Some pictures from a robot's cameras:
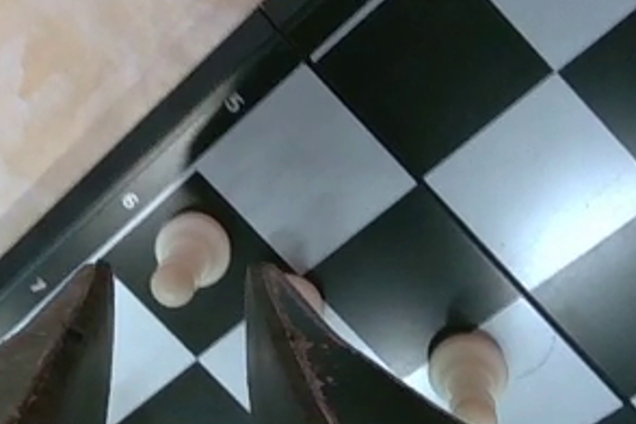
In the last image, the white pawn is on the left.
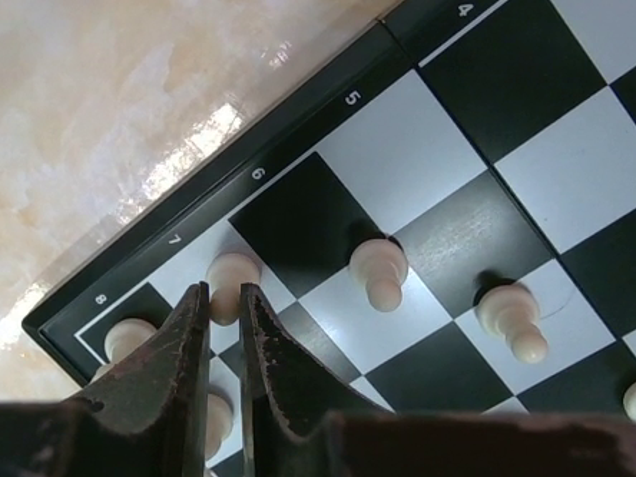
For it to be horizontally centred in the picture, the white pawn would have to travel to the left.
